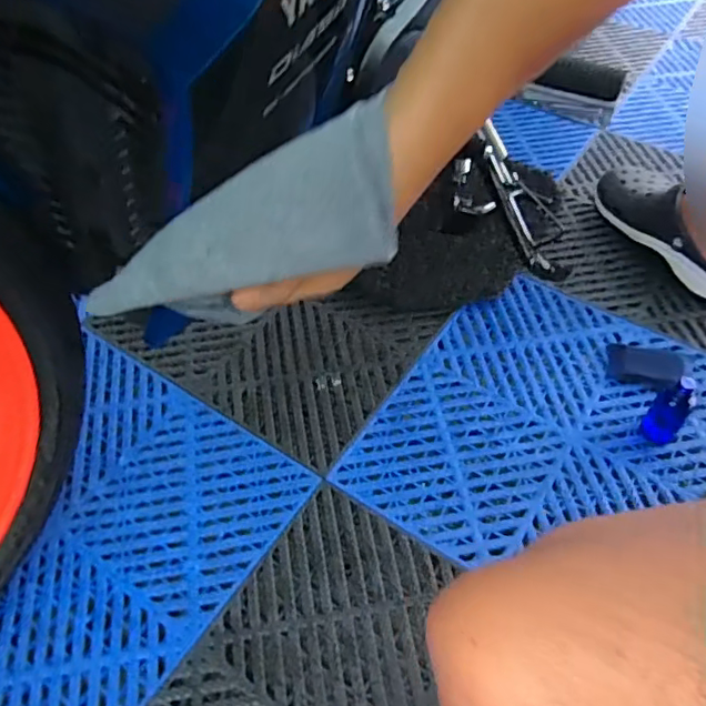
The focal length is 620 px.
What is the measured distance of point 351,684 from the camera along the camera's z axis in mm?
551

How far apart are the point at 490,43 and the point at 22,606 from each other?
623 millimetres

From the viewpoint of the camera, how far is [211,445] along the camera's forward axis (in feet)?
2.29

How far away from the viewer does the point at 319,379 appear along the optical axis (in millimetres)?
745

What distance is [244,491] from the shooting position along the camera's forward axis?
2.177 ft

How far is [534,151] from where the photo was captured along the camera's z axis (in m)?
0.99

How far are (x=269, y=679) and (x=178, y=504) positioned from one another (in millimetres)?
200

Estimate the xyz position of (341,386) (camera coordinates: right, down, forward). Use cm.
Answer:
(-1.4, 4.0, 73.7)

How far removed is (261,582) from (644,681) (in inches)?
15.57

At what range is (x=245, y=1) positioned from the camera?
287 millimetres

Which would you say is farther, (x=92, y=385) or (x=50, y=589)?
(x=92, y=385)

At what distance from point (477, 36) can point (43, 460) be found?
0.47 meters

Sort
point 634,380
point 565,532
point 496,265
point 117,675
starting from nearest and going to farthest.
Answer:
point 565,532 → point 117,675 → point 634,380 → point 496,265

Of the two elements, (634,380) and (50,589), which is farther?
(634,380)

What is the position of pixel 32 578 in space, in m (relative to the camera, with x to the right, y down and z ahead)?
(-0.315, 0.222, 0.613)

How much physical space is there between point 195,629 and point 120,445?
0.749 feet

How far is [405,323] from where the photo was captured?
0.79 m

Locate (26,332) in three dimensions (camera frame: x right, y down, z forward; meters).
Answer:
(-0.240, -0.015, 0.458)

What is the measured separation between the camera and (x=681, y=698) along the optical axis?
282mm

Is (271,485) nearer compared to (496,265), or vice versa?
(271,485)

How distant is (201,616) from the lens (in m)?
0.58

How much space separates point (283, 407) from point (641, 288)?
49.7 centimetres

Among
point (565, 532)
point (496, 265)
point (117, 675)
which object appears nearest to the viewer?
point (565, 532)
